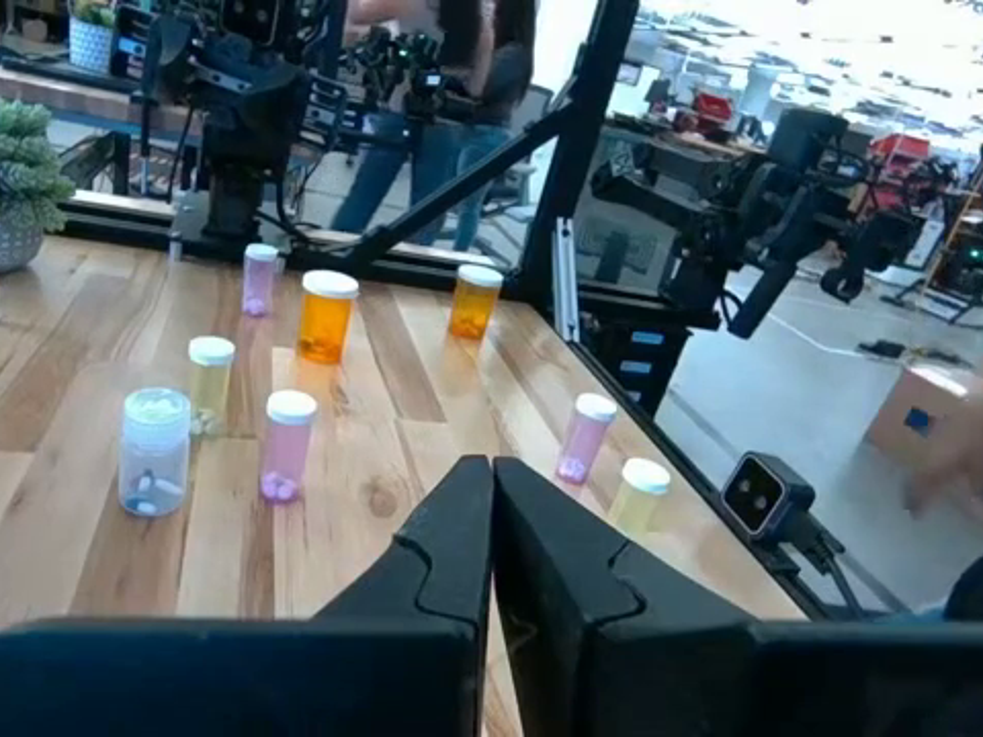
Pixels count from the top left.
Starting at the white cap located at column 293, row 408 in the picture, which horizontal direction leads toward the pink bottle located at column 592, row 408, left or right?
right
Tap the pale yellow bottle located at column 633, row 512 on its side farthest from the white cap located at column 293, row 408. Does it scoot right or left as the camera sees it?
left
